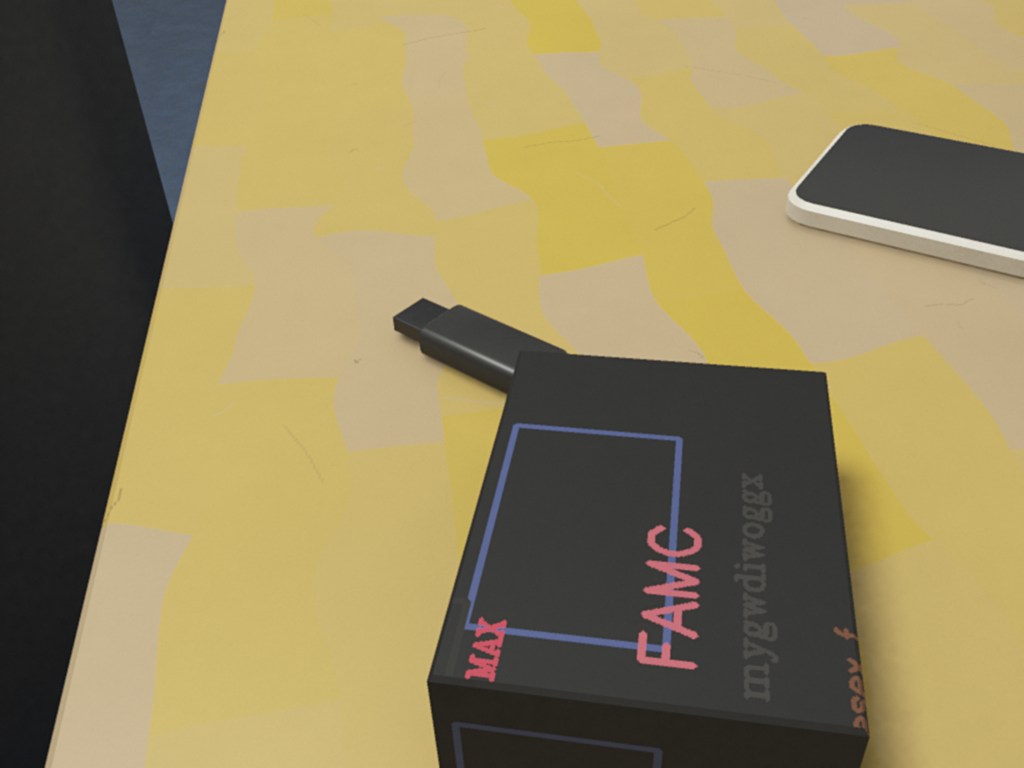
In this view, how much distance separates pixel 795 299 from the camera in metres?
0.280

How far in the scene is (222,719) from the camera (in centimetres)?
18.0

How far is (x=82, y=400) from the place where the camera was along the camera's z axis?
0.803m

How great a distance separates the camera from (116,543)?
21.6cm

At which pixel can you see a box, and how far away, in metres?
(654, 576), 0.166 metres

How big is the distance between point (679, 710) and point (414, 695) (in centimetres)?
5.6

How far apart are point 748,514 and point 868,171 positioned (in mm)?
186

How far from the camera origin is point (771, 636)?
0.511 feet

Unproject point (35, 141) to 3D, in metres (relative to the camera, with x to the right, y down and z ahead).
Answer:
(-0.363, -0.185, 0.768)

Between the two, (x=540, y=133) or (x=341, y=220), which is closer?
(x=341, y=220)

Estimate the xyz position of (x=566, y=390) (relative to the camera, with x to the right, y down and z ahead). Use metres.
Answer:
(0.011, 0.001, 0.206)

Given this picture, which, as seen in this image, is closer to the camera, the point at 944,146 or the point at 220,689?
the point at 220,689

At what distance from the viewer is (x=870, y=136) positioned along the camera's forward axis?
342 millimetres

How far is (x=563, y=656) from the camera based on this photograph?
15.4 centimetres

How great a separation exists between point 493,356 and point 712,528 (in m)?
0.090

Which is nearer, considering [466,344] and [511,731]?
[511,731]

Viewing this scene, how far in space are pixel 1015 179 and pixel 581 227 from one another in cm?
13.6

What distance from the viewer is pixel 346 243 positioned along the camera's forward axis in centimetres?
31.4
